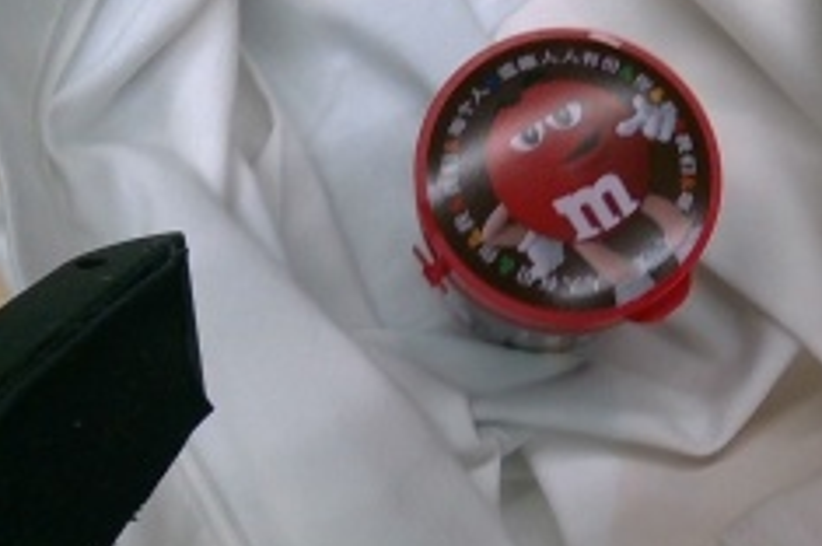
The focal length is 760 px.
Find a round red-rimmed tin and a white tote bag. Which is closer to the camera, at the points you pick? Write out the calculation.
Round red-rimmed tin: at (568, 155), depth ≈ 15.5 cm
White tote bag: at (687, 502), depth ≈ 19.7 cm
Comparison: 15.5 < 19.7
Closer: round red-rimmed tin
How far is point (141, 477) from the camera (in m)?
0.079
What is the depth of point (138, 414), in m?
0.078
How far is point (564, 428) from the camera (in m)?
0.187
